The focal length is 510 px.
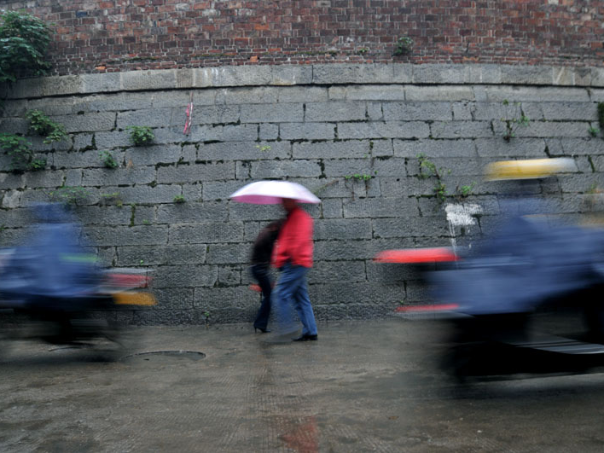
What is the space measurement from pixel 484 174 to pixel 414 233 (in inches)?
62.0

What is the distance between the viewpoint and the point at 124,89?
8.61m

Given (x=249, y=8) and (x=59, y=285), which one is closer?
(x=59, y=285)

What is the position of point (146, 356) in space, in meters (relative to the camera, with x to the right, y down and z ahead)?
(-1.68, 1.40, 5.50)

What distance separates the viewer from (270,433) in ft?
9.87

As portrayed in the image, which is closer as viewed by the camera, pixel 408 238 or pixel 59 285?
pixel 59 285

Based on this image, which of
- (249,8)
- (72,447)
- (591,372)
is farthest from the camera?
(249,8)

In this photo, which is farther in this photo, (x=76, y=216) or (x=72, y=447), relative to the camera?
(x=76, y=216)

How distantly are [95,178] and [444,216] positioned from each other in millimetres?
5539

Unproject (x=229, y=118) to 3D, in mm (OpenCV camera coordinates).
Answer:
(-1190, -1770, 8305)

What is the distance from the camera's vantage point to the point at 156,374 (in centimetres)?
461

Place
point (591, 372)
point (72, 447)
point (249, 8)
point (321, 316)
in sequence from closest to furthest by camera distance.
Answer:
point (72, 447)
point (591, 372)
point (321, 316)
point (249, 8)

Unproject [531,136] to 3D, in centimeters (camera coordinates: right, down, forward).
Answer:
(384, -151, 838)

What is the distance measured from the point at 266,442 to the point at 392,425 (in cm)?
79

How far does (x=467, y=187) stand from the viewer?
794 centimetres

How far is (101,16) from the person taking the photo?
883 cm

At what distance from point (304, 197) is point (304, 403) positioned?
8.24 feet

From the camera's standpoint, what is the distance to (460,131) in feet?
27.3

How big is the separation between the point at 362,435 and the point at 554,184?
259 inches

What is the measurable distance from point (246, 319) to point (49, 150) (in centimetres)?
435

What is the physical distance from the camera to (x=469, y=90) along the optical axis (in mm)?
8558

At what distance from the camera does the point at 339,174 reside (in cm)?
796

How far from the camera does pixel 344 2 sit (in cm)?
865
